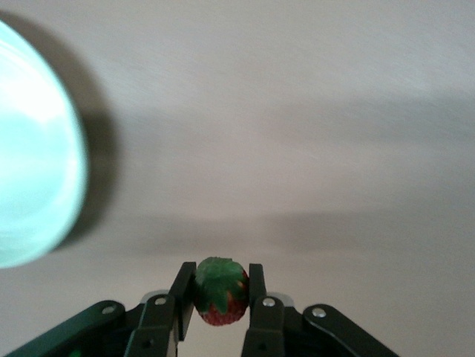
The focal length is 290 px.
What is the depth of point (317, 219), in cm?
22.8
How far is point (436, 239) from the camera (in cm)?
22.5
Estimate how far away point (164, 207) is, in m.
0.23
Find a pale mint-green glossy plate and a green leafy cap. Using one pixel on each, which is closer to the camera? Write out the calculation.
Pale mint-green glossy plate: pixel (34, 193), depth ≈ 23.5 cm
Green leafy cap: pixel (220, 291), depth ≈ 13.2 cm
Compare the depths: 13.2 < 23.5
Closer to the camera: green leafy cap
